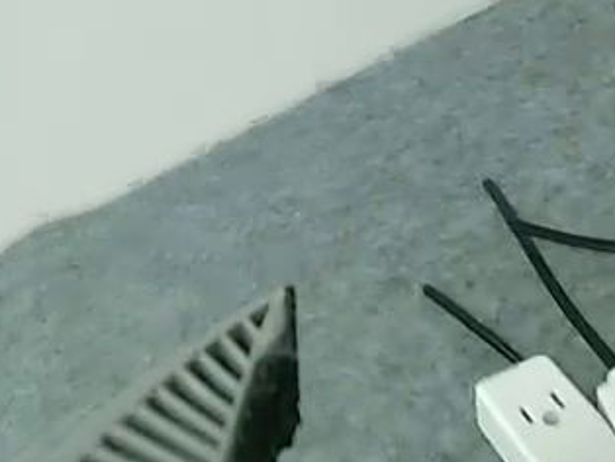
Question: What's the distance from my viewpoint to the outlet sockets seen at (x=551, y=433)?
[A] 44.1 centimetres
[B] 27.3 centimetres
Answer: B

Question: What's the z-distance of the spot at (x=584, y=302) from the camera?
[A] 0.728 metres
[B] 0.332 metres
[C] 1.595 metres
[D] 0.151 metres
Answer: B

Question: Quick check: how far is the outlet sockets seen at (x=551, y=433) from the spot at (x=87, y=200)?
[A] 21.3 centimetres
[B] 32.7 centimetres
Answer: B

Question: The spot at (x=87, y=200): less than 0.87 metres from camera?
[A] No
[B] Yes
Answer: B

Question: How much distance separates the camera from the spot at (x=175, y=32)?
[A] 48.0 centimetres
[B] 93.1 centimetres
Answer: A

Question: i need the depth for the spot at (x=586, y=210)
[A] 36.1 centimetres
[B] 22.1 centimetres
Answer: A

